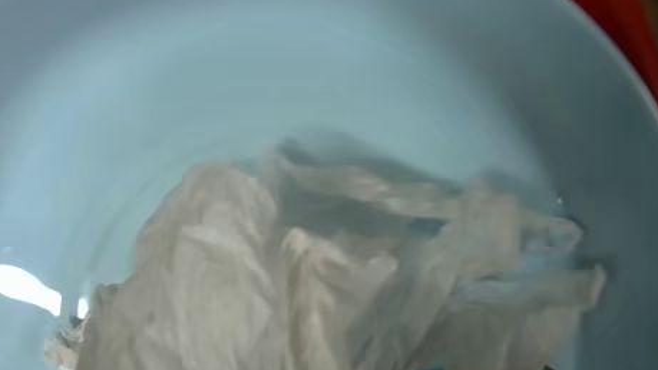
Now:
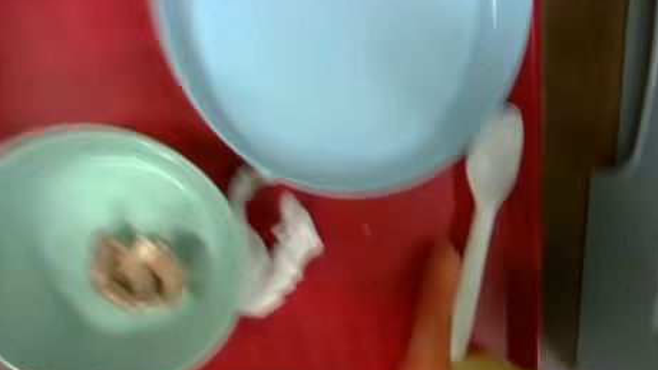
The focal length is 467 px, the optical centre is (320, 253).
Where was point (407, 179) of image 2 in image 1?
out of view
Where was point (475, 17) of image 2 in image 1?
[559, 255]
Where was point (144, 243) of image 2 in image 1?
out of view
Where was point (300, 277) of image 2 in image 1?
out of view
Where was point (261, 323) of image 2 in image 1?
out of view
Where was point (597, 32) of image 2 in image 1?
out of view
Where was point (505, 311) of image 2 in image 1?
out of view
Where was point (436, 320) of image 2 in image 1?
out of view
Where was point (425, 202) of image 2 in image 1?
out of view
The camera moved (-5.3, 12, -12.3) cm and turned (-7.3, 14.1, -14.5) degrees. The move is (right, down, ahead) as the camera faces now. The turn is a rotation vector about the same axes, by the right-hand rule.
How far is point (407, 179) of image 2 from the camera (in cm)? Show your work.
Same point in image 1: out of view, so can't triangulate
Estimated depth ≈ 24.8 cm
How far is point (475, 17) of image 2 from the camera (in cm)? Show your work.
Same point in image 1: (559, 255)
Lens distortion: small
With the camera's turn undone = (559, 255) rotated by (7.3, -14.1, 14.5) degrees = (429, 239)
Shift in y = 239 − 17 = 222 px
Pixels from centre = 239 − 253 = -14 px
Depth = (focal length × move down − pixels from centre × move ahead) / shift = (467 × 12 − (-14) × (-12.3)) / 222 = (5604 − 172.2) / 222 = 5431.8 / 222 = 24.5 cm
